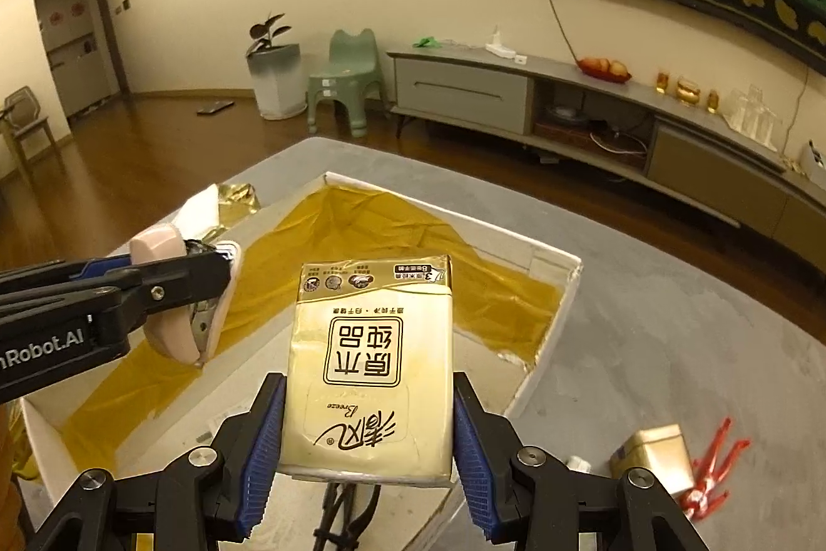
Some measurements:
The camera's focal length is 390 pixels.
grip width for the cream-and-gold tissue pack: 4.9 centimeters.
